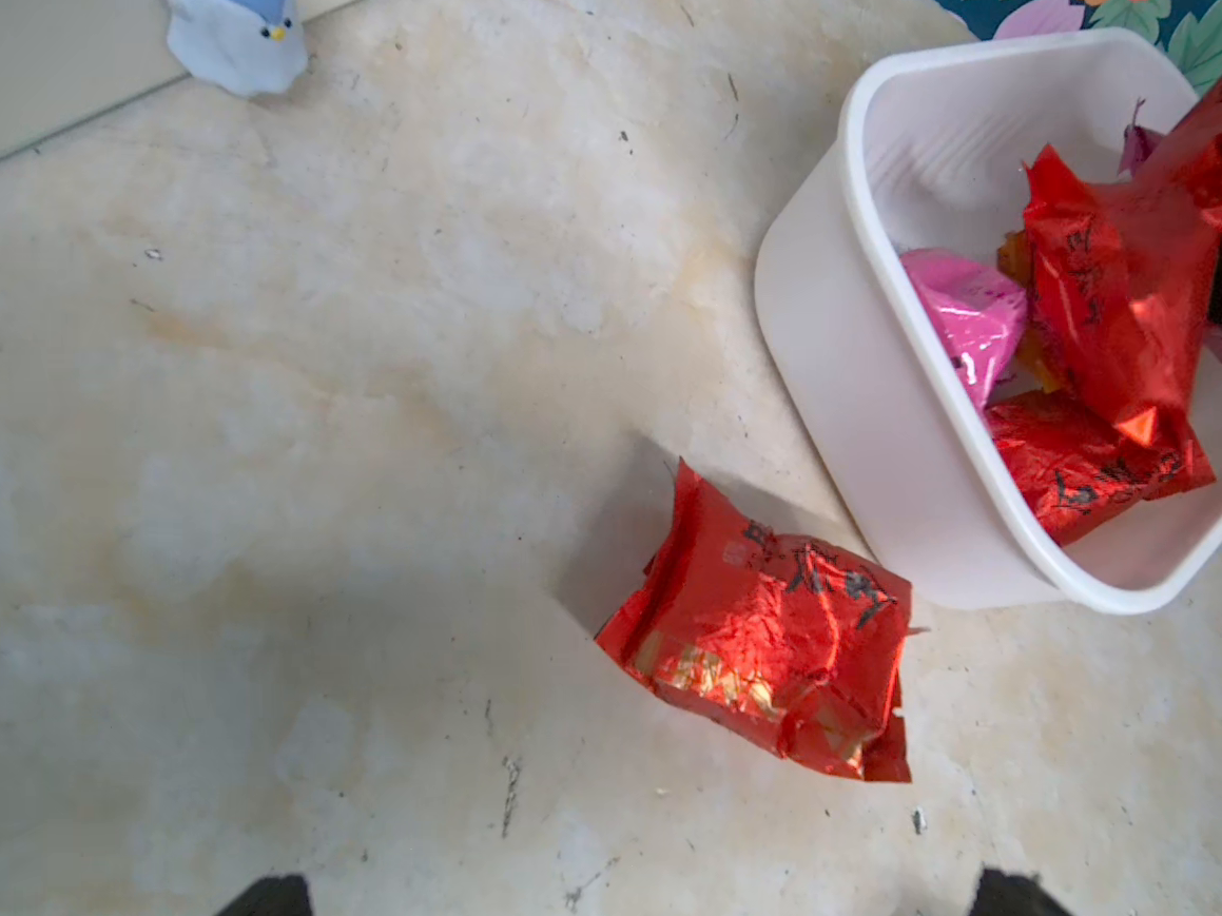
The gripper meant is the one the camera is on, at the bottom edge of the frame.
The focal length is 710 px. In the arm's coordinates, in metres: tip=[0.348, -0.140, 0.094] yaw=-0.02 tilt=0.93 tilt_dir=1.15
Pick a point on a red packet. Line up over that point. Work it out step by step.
Red packet: pixel (762, 627)
Where the gripper would land: (497, 862)
Gap right in the image ≈ 0.051 m
Gap up in the image ≈ 0.049 m
Image right, in the arm's axes = (cos(yaw), sin(yaw)) = (cos(-0.02), sin(-0.02)) = (1.000, -0.020)
Image up, in the arm's axes = (-sin(yaw), cos(yaw)) = (0.020, 1.000)
Move = gap right · image right + gap up · image up = 0.051 · (1.000, -0.020) + 0.049 · (0.020, 1.000) = (0.052, 0.048) m
Target = tip + move = (0.348, -0.140) + (0.052, 0.048) = (0.400, -0.092) m
Distance to move = √(0.052² + 0.048²) = 0.071 m
Already lined up (within 0.02 m)? 0.071 ≥ 0.02, so no
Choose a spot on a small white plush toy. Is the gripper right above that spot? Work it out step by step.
Small white plush toy: pixel (235, 35)
Where the gripper would land: (497, 862)
Gap right in the image ≈ -0.080 m
Gap up in the image ≈ 0.159 m
Image right, in the arm's axes = (cos(yaw), sin(yaw)) = (cos(-0.02), sin(-0.02)) = (1.000, -0.020)
Image up, in the arm's axes = (-sin(yaw), cos(yaw)) = (0.020, 1.000)
Move = gap right · image right + gap up · image up = -0.080 · (1.000, -0.020) + 0.159 · (0.020, 1.000) = (-0.077, 0.161) m
Target = tip + move = (0.348, -0.140) + (-0.077, 0.161) = (0.271, 0.021) m
Distance to move = √((-0.077)² + 0.161²) = 0.178 m
Lined up (within 0.02 m)? 0.178 ≥ 0.02, so no
